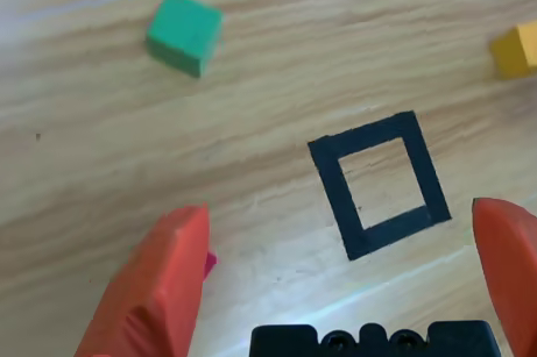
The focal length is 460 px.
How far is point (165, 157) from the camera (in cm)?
34.6
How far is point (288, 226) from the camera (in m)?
0.364
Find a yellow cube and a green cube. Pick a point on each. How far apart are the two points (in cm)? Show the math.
Yellow cube: pixel (524, 47), depth ≈ 39.4 cm
Green cube: pixel (184, 30), depth ≈ 32.1 cm
Offset across the image ≈ 27.3 cm
Depth offset = 39.4 − 32.1 = 7.3 cm
Distance = √(offset across the image² + depth offset²) = √(27.3² + 7.3²) = 28.3 cm
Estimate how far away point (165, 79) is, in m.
0.353
